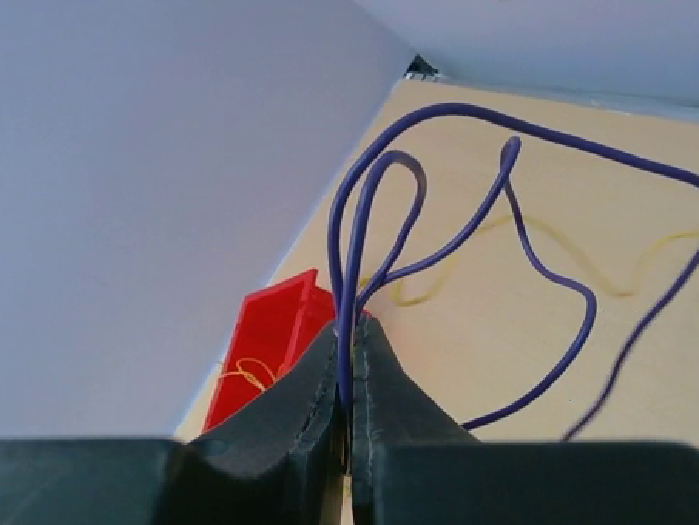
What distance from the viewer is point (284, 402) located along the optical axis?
0.094 metres

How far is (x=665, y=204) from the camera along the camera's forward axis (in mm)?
367

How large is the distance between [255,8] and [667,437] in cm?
58.1

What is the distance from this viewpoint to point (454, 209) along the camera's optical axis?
534 millimetres

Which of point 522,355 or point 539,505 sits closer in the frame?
point 539,505

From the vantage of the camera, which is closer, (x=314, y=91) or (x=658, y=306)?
(x=658, y=306)

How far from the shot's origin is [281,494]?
4.8 centimetres

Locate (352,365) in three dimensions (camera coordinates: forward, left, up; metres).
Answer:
(0.113, -0.001, -0.019)

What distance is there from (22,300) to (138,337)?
0.130 m

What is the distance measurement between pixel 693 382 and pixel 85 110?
1.966 feet

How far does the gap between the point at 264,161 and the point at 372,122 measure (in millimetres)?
143

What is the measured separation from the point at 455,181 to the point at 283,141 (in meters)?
0.255

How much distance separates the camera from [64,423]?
2.400ft

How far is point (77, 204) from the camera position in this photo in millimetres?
662

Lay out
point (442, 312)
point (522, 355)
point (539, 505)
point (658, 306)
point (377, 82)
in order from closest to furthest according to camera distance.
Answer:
point (539, 505)
point (658, 306)
point (522, 355)
point (442, 312)
point (377, 82)

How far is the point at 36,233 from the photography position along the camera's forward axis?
0.655m

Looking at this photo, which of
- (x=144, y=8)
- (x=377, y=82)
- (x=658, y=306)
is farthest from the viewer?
(x=377, y=82)

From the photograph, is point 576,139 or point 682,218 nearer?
point 682,218

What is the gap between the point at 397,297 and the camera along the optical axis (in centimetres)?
54.2

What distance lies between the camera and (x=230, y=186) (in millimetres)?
717

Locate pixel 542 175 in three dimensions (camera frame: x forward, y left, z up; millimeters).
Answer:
(467, -150, 68)

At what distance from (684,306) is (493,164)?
230 millimetres

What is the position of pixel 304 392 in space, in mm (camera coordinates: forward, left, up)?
(98, 7, -21)
